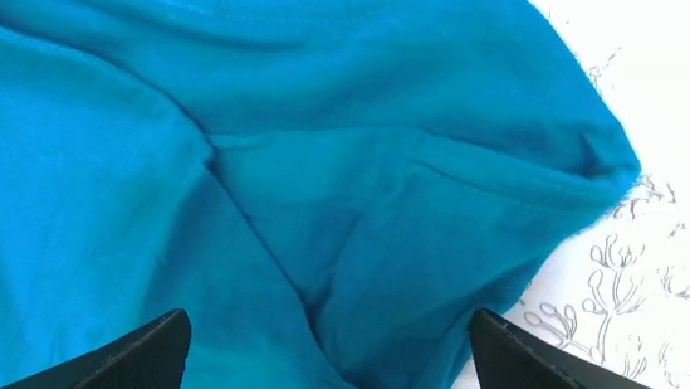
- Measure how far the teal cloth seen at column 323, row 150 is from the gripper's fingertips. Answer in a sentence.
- The distance separating the teal cloth seen at column 323, row 150 from the fingertips is 50 mm.
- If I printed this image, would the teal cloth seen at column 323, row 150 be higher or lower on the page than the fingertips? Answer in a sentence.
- In the image, the teal cloth seen at column 323, row 150 appears higher than the fingertips.
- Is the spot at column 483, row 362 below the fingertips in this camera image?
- Yes.
